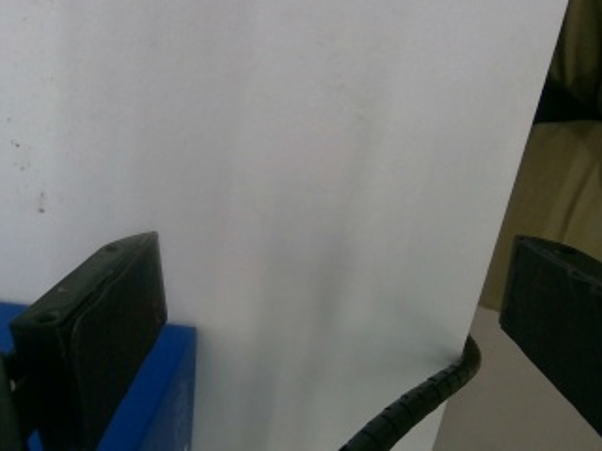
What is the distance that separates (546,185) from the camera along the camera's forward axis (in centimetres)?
31.1

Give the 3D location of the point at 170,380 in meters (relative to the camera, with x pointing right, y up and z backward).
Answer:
(-0.056, -0.067, -0.174)

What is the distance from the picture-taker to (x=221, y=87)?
0.18m

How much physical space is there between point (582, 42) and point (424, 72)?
0.21 metres

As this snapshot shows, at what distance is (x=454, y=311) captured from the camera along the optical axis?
0.21 metres

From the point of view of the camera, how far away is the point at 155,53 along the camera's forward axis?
17.8 cm

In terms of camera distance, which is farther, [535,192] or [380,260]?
[535,192]

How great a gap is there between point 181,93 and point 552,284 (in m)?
0.16

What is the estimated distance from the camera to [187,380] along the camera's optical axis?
0.661 feet

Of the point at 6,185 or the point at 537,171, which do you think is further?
the point at 537,171

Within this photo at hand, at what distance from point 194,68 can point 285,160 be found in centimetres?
5.7

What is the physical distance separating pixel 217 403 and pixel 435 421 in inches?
4.77

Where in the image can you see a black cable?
[414,399]

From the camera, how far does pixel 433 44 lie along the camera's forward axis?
0.18 metres

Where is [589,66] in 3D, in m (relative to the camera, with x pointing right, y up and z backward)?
(0.225, 0.124, -0.321)

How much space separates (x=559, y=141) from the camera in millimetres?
326

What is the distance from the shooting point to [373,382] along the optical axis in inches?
8.69

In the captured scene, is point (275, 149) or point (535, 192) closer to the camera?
point (275, 149)
